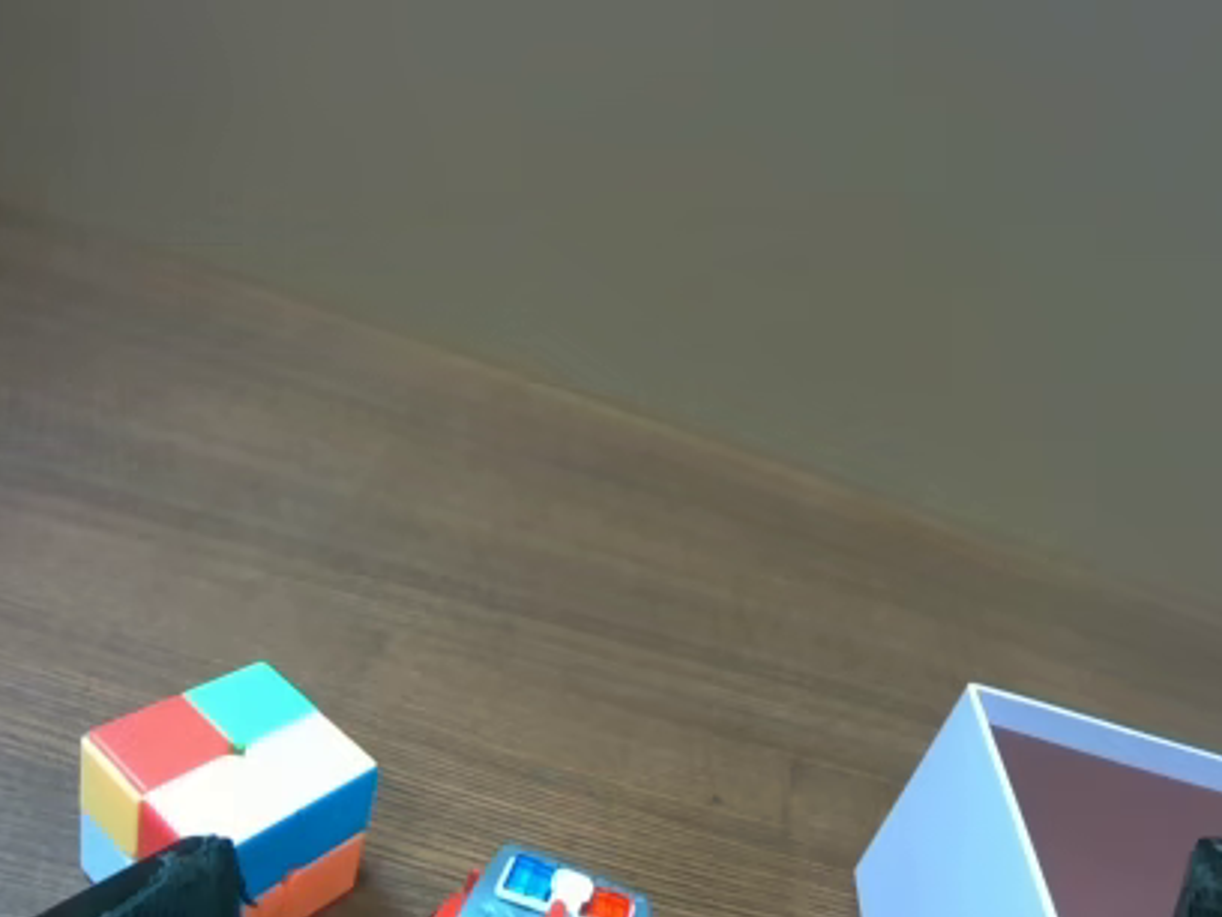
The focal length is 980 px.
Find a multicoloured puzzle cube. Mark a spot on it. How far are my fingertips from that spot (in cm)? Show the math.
Where the fingertips would meet: at (705, 886), depth ≈ 9.5 cm
Multicoloured puzzle cube: at (223, 762), depth ≈ 23.4 cm
Ahead = object depth − fingertip depth = 23.4 − 9.5 = 13.9 cm
Right of the fingertips ≈ -11.8 cm
Down from the fingertips ≈ 1.9 cm
Distance = √(ahead² + right² + down²) = √(13.9² + (-11.8)² + 1.9²) = 18.3 cm
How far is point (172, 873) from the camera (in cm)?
8.4
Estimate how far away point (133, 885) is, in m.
0.080
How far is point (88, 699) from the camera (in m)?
0.296
